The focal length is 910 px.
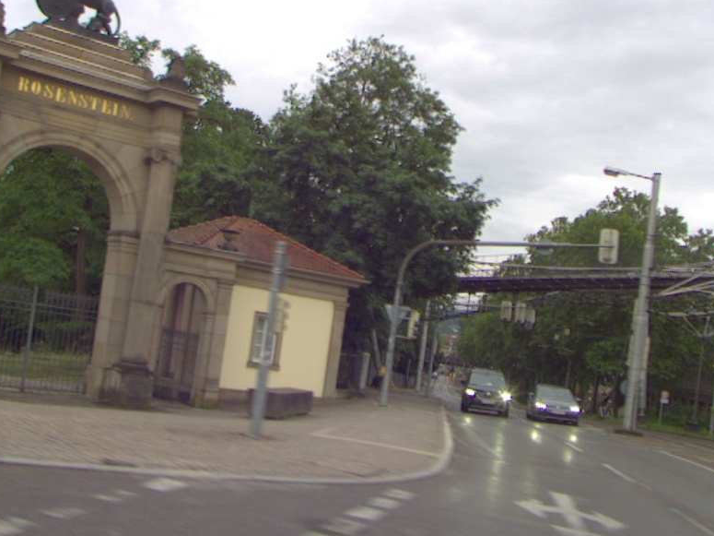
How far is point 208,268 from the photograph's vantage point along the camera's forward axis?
26546 mm

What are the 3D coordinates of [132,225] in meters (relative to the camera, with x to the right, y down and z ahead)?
(-6.24, -1.13, 24.80)

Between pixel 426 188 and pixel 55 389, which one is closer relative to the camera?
pixel 55 389

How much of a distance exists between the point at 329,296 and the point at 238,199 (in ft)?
24.9

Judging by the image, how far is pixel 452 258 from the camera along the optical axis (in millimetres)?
33900

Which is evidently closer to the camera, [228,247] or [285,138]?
[228,247]

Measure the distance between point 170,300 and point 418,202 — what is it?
9.66 m

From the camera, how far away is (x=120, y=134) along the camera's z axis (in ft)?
80.5

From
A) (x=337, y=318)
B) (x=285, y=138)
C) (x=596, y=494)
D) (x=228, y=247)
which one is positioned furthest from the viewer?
(x=285, y=138)

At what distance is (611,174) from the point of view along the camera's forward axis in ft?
111

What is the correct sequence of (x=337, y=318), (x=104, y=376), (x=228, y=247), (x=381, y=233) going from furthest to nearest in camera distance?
(x=381, y=233) > (x=337, y=318) > (x=228, y=247) > (x=104, y=376)

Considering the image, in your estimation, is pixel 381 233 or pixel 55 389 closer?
pixel 55 389

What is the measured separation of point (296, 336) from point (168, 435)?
817 inches

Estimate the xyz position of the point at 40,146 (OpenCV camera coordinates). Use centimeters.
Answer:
(-827, -306, 2324)

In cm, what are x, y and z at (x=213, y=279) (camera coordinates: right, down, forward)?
(-431, 36, 2666)

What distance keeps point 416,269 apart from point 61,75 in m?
15.8

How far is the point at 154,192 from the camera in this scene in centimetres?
2454

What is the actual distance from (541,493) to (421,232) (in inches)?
948

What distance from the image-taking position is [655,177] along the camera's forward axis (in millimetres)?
33502

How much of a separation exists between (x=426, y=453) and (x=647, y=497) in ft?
9.54

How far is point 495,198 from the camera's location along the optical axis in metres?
35.3

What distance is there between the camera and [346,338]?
36194 millimetres

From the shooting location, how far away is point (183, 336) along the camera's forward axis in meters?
27.5
